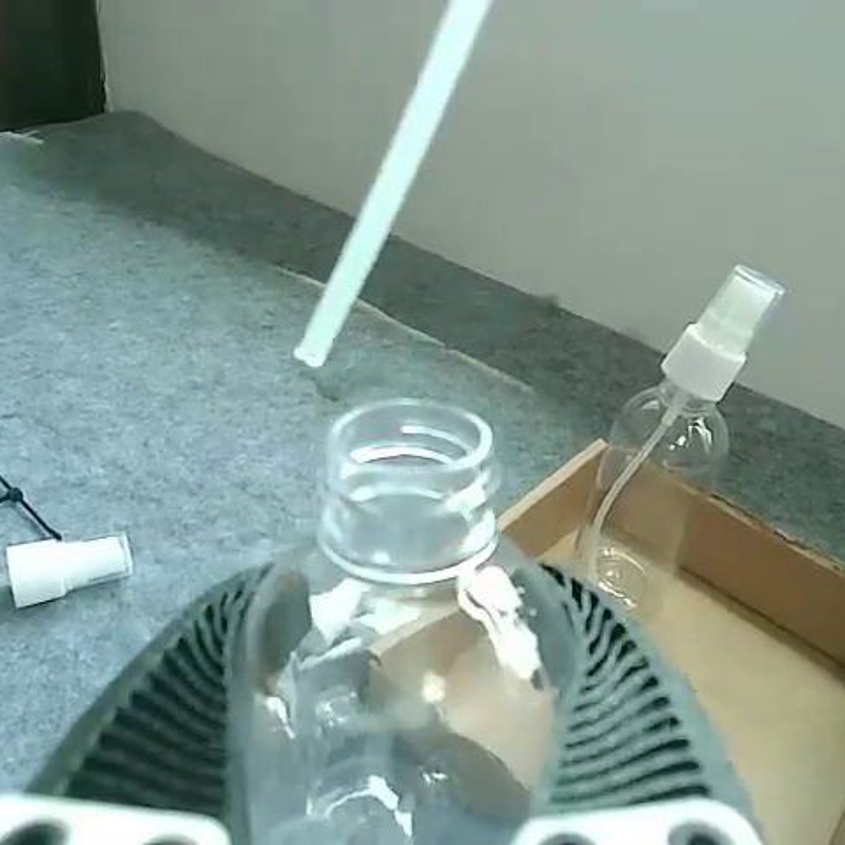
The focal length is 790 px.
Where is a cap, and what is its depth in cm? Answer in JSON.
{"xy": [705, 361], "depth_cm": 26.0}
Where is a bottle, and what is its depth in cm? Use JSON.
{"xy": [669, 439], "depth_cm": 28.0}
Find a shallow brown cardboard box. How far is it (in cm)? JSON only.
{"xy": [822, 678], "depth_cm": 31.3}
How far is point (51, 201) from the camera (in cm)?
57.2
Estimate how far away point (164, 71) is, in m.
0.66
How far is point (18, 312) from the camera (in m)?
0.46
